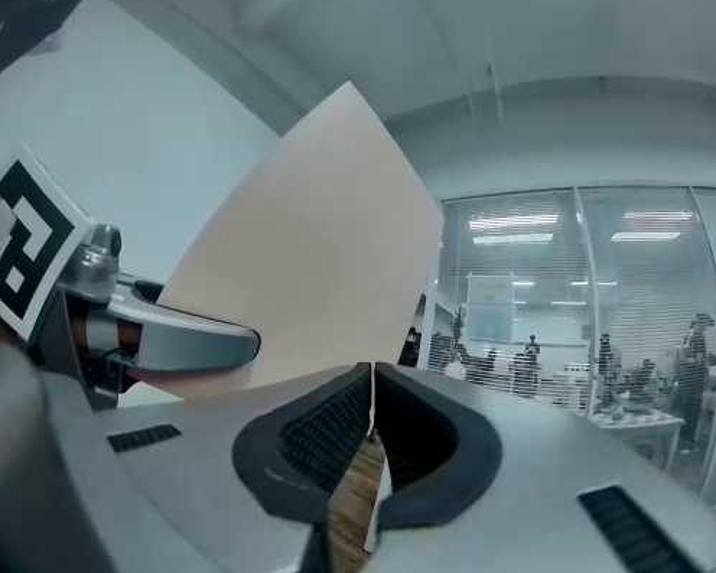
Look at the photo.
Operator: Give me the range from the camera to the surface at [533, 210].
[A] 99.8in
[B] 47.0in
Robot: B
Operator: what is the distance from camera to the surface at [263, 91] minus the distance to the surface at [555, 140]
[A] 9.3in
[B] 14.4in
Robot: B
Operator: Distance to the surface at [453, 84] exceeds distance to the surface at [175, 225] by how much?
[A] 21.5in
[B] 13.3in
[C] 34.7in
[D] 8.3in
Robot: B
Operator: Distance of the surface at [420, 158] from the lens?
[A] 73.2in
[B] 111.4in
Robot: A
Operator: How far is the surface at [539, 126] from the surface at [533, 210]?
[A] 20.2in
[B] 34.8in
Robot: B
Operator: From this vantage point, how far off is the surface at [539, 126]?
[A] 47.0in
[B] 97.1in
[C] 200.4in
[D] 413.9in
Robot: A
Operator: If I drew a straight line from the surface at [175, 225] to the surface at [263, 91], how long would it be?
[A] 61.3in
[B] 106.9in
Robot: A
